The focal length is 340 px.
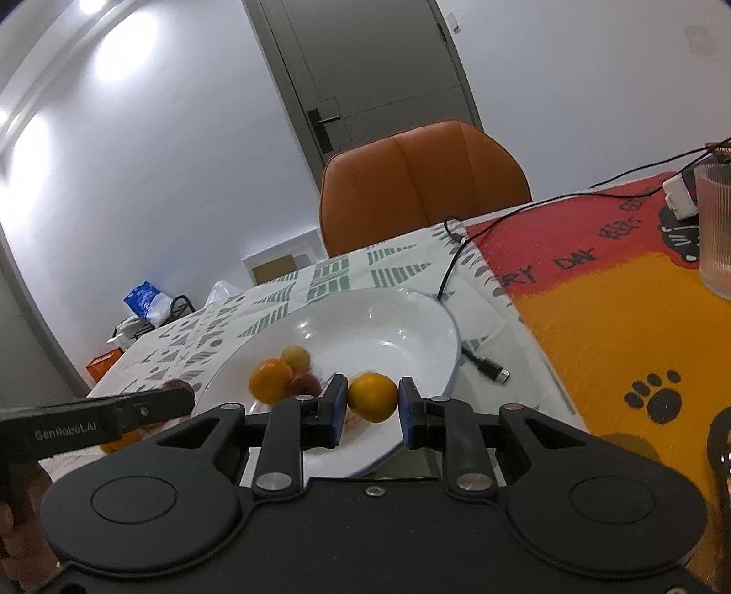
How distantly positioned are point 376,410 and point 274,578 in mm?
89

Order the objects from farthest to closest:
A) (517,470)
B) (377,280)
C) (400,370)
(377,280)
(400,370)
(517,470)

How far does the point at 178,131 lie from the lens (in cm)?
141.1

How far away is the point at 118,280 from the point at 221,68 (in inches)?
57.00

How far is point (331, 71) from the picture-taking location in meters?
1.344

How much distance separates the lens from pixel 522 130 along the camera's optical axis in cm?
110.6

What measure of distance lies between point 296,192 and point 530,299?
1534 millimetres

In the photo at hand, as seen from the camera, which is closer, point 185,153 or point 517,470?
point 517,470

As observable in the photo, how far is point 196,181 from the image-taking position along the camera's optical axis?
1.547m

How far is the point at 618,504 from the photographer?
0.135 ft

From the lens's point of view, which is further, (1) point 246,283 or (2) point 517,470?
(1) point 246,283

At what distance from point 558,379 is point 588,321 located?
0.078m

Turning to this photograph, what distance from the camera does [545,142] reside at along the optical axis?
98.7 cm

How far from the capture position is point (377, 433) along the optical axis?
0.195m

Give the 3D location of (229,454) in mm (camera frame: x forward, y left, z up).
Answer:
(71, 35, -37)

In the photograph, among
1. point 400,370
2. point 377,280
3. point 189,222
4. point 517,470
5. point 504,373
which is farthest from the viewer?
point 189,222

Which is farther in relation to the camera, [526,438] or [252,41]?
[252,41]

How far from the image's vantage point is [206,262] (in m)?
1.749

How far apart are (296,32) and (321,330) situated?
1.657 m

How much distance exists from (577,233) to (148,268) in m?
2.139

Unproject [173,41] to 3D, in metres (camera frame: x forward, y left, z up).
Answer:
(1.169, 1.076, 1.387)

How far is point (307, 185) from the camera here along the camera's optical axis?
159.9 centimetres

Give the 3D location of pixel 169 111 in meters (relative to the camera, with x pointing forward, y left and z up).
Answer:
(1.352, 1.093, 1.009)
